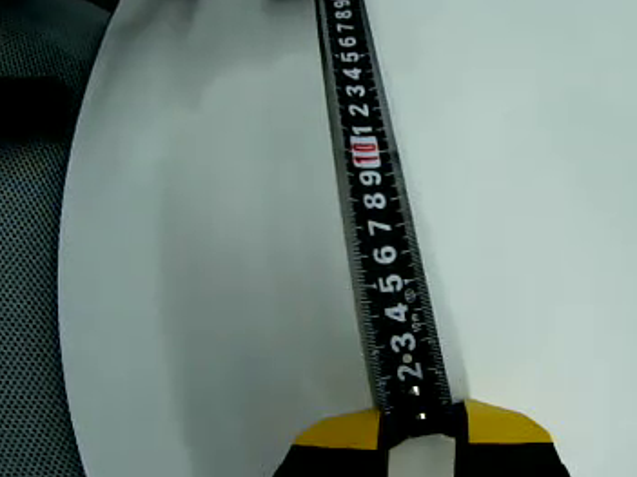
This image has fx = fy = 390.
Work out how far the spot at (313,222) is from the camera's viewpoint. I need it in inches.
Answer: Estimated at 6.0 inches.
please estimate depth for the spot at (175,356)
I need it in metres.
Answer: The depth is 0.158 metres.
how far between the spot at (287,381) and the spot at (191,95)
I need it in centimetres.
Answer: About 15.0 centimetres.
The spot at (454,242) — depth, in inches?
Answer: It's 5.3 inches away.
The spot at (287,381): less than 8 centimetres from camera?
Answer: No
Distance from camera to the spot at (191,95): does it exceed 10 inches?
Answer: No
